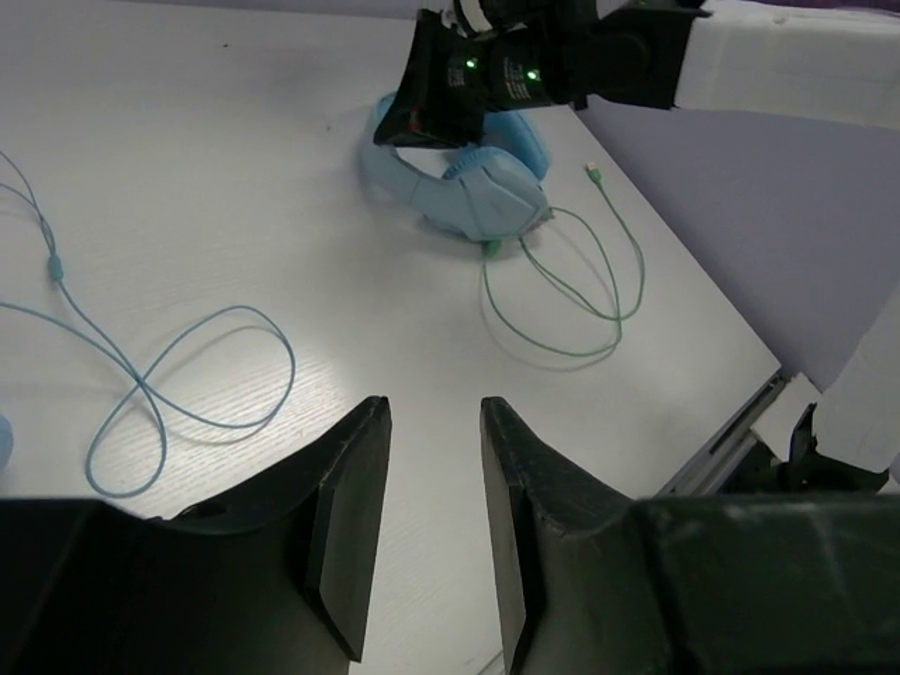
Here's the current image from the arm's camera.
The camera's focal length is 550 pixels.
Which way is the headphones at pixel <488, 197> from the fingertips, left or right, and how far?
right: 4.1cm
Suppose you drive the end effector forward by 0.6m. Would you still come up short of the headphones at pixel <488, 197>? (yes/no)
no
